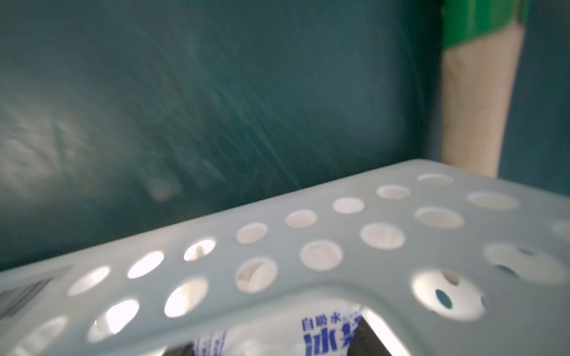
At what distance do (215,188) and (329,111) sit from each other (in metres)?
0.05

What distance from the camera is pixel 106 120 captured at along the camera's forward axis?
0.06 m

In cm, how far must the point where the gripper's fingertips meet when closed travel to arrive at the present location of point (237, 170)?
6.4

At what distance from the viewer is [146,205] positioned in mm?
69

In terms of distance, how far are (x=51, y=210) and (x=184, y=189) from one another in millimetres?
41

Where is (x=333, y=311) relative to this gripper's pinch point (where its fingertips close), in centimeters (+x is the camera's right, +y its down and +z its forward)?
(1.6, -1.5, -3.4)

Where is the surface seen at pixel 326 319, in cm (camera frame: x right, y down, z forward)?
(1.4, 3.8, 6.2)

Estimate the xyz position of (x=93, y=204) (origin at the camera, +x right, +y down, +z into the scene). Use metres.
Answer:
(-0.062, 0.005, 0.066)

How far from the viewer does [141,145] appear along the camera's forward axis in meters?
0.06

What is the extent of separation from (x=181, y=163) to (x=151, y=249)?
29 mm

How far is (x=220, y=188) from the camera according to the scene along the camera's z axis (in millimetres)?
71

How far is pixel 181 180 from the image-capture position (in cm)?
6.7

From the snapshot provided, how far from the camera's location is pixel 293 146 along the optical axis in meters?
0.07

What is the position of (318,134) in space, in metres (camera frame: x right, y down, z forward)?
(0.012, -0.017, 0.067)

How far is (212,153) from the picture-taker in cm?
6.4

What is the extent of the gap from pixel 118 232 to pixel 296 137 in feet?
0.23

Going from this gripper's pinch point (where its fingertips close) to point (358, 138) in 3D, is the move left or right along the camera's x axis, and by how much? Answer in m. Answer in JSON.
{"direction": "right", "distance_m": 0.027}

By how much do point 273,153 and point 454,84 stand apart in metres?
0.06

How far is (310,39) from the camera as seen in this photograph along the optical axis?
2.16 inches

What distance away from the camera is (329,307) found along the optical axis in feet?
0.20
